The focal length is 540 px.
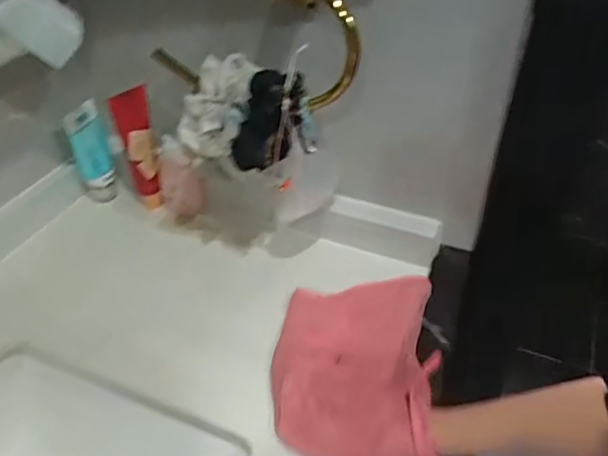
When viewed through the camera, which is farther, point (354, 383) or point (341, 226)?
point (341, 226)

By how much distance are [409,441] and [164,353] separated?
260mm

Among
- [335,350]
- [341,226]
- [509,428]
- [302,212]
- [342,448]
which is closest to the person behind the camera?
[509,428]

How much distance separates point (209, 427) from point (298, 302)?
0.148 meters

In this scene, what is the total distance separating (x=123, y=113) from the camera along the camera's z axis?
0.642 meters

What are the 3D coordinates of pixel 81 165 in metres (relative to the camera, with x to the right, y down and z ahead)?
(-0.291, -0.081, 0.694)

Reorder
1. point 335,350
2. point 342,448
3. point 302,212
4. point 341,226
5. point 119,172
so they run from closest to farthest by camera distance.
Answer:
1. point 342,448
2. point 335,350
3. point 302,212
4. point 341,226
5. point 119,172

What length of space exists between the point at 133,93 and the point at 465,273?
46.5cm

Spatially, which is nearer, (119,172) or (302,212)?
(302,212)

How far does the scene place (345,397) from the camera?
486mm

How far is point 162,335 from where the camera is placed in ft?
1.877

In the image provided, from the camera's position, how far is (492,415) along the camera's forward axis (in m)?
0.426

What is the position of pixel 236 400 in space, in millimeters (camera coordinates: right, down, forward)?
(-66, 168, 526)

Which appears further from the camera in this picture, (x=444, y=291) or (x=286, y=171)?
(x=444, y=291)

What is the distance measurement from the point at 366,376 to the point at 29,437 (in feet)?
1.185

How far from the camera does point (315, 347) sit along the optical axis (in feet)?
1.678

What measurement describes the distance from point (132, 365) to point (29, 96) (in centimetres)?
37.0

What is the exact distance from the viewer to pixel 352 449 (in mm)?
461

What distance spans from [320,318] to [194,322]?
0.141 m

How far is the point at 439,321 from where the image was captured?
743mm

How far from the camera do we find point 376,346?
0.546 m

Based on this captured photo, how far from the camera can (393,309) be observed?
1.933 ft

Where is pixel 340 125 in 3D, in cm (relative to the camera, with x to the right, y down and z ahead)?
(3.8, -10.6, 55.2)
